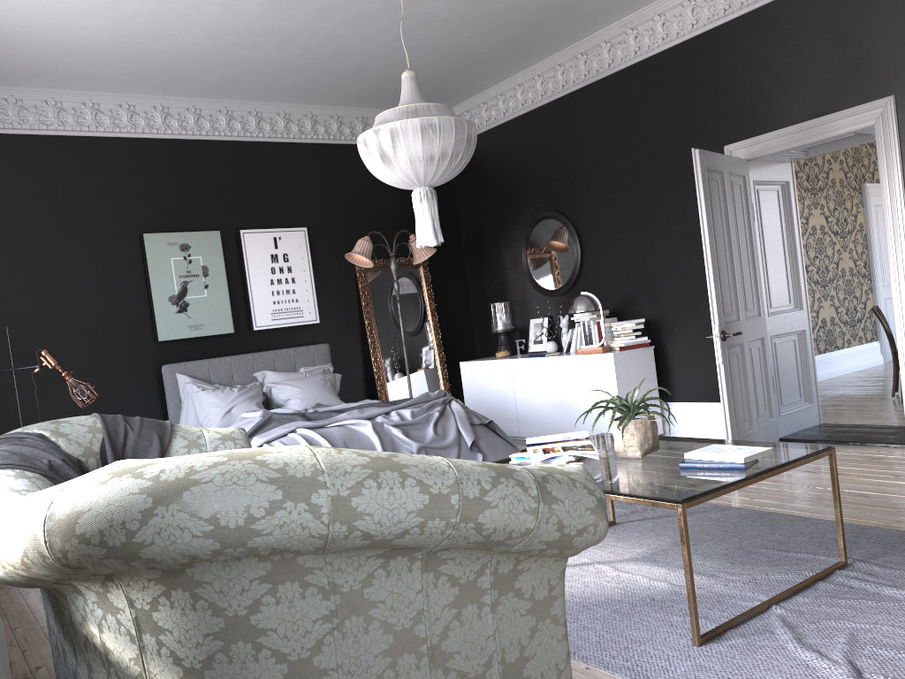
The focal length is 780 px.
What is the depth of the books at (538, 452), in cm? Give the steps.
Edges: (510, 458), (562, 448)
Physical span ~ 26.8 cm
Span in the image = sqrt((562 - 510)**2 + (458 - 448)**2) = 53 px
Depth = focal length * physical span / span in the image = 780 * 26.8 / 53 = 394.4 cm
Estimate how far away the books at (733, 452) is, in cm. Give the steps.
Edges: (684, 457), (772, 449)
Physical span ~ 39.4 cm
Span in the image = sqrt((772 - 684)**2 + (457 - 449)**2) = 88 px
Depth = focal length * physical span / span in the image = 780 * 39.4 / 88 = 349.2 cm
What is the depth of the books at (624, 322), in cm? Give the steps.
Edges: (605, 322), (645, 322)
Physical span ~ 38.1 cm
Span in the image = 645 - 605 = 40 px
Depth = focal length * physical span / span in the image = 780 * 38.1 / 40 = 743.0 cm
